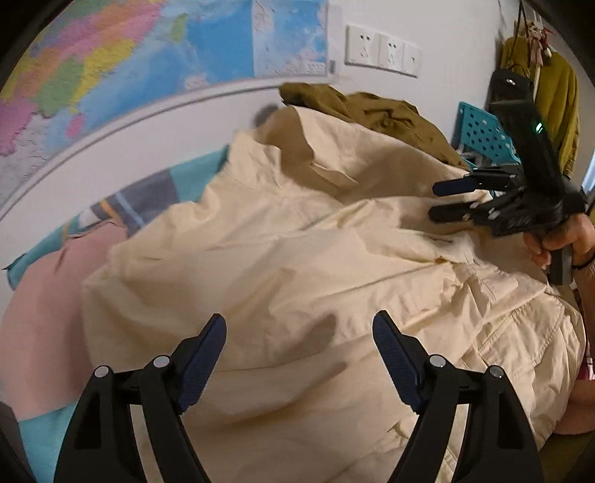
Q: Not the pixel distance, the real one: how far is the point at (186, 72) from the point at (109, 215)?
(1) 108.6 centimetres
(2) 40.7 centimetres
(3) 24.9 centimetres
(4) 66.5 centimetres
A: 3
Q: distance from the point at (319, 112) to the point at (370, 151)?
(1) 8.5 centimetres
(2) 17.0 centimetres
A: 1
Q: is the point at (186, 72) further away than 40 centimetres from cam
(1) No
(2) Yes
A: 1
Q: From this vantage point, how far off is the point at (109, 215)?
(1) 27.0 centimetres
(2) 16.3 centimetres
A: 1
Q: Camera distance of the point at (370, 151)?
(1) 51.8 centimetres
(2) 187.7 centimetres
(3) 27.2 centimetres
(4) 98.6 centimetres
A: 3
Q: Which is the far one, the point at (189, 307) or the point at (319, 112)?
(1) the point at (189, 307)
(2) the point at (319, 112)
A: 2
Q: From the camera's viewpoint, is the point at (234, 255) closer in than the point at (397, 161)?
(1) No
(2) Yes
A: 2
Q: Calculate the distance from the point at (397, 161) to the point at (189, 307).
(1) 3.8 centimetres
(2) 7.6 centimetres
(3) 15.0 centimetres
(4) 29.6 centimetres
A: 4
